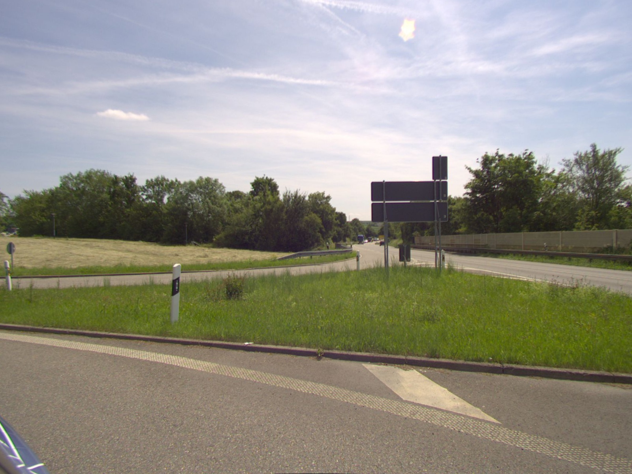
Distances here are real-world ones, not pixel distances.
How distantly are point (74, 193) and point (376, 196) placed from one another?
230ft

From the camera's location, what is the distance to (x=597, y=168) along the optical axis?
34.4 metres

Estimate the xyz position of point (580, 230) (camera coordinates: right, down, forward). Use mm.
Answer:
(20213, -445, 30092)

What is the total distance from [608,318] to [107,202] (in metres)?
70.2

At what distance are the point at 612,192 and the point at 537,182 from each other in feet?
23.0

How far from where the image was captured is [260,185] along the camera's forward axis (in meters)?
73.6

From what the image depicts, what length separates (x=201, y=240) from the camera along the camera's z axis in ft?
183

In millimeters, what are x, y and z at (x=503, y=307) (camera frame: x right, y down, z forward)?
(3443, 1252, 7248)

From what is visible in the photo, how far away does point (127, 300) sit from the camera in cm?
942

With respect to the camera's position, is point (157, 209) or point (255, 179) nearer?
point (157, 209)

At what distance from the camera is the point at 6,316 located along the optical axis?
284 inches

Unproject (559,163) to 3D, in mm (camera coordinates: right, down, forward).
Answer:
(23346, -6839, 37727)

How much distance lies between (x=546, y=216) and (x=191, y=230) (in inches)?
1758

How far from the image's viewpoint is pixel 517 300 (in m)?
8.33

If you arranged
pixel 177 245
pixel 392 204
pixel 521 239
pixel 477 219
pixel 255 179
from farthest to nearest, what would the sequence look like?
1. pixel 255 179
2. pixel 177 245
3. pixel 477 219
4. pixel 521 239
5. pixel 392 204

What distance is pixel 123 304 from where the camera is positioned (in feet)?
29.7

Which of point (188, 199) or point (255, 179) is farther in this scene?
point (255, 179)

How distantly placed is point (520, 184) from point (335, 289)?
113ft

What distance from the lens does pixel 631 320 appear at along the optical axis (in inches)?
240

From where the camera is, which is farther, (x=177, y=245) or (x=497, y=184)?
(x=177, y=245)

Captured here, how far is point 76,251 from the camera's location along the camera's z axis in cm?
3605

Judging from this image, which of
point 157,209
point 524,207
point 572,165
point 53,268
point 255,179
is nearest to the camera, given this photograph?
point 53,268

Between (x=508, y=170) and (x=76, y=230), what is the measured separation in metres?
67.1
